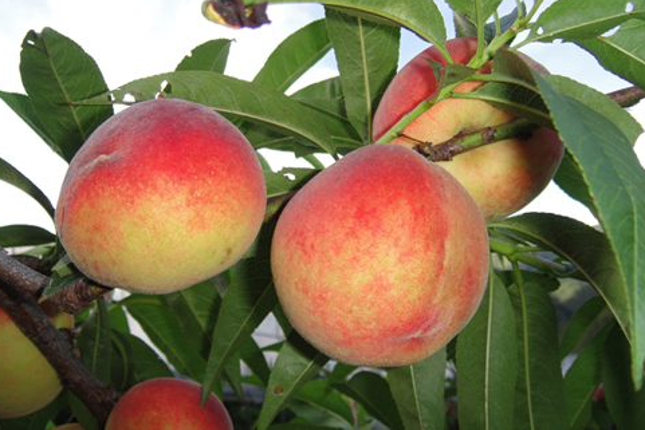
Estimate the distance between the camera and the long narrow leaf at (231,101). Give it in centimetres.
Approximately 28.4 centimeters.
teleop here, will the ripe peach at (381,259) fit between the pads at 20 centimeters open? Reply YES or NO.
YES.
Please report the distance between the lens and the twig at (55,348). Give it in centimetres.
Approximately 37.2 centimeters.
